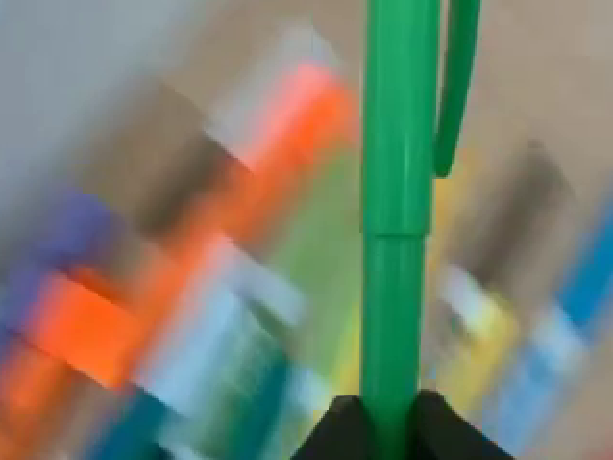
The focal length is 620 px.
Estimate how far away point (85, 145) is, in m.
0.223
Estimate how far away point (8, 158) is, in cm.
19.0
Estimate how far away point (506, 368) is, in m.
0.195
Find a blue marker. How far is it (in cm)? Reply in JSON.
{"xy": [540, 374], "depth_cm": 19.4}
